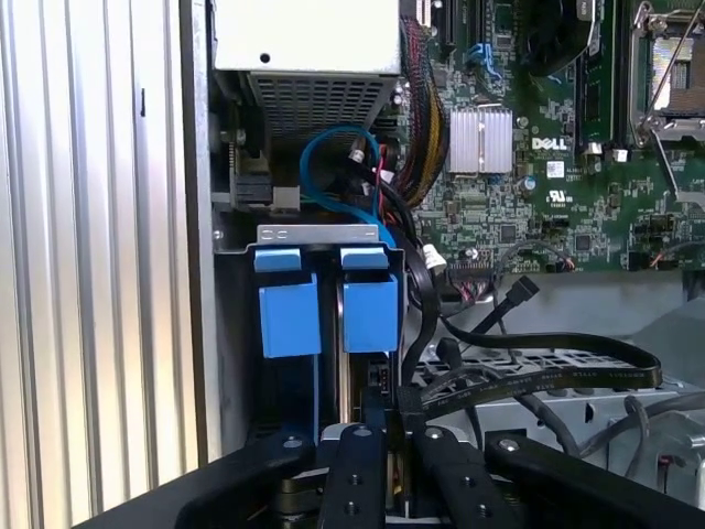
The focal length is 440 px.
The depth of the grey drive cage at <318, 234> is 6 inches.
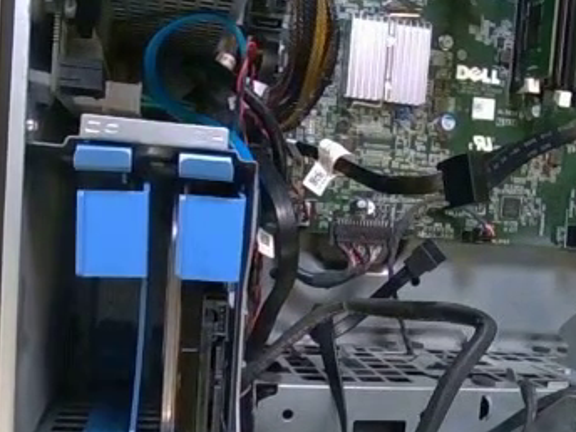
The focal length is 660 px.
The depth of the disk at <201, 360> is 8 inches.
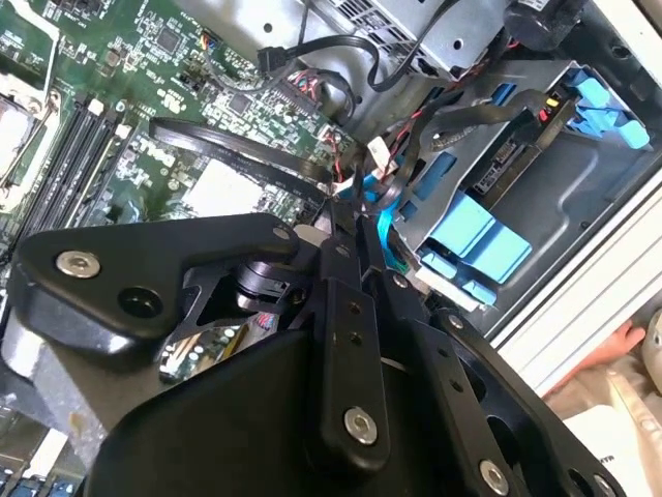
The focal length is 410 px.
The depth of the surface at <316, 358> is 3 inches.
